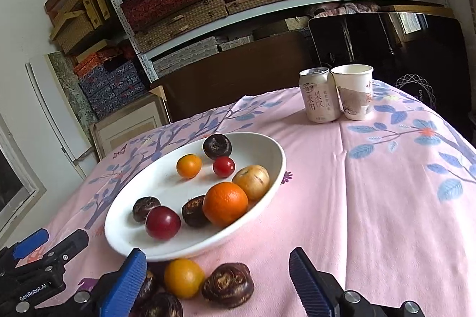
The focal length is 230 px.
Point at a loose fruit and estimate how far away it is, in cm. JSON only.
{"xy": [184, 278], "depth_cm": 18.3}
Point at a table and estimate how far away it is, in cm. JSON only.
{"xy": [383, 206], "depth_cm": 17.8}
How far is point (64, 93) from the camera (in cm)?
123.5
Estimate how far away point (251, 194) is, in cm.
23.6
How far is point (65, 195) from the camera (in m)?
1.261
